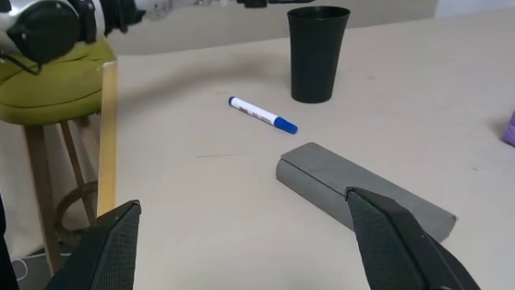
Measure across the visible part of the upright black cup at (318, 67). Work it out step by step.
Real size ~ 13.5 cm
Edge pixels: (318, 6), (318, 102)
Size in the image = 102 - 6 = 96 px
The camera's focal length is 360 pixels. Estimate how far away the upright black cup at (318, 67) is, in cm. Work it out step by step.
Distance = focal length * real size / size in the image = 360 * 13.5 / 96 = 50.6 cm
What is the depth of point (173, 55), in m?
0.771
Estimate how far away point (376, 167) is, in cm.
39.7
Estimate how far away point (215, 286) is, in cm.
28.4
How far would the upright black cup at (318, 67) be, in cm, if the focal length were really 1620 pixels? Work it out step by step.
Distance = focal length * real size / size in the image = 1620 * 13.5 / 96 = 227.8 cm
